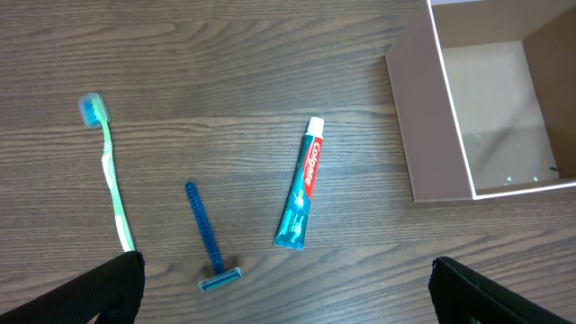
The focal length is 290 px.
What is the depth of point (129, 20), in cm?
35.5
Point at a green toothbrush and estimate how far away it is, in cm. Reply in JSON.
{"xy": [93, 108], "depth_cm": 32.2}
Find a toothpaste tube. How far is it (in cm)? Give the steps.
Location: (291, 234)
Opposite edges: (288, 247), (312, 117)
Apparent span = √((312 - 288)² + (247 - 117)²) = 132 px
Physical span ≈ 14.5 cm
Depth = focal length × physical span / apparent span = 290 × 14.5 / 132 = 31.9 cm
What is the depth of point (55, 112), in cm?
33.3
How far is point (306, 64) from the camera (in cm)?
35.7
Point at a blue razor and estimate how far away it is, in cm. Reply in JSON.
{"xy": [225, 277], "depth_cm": 30.0}
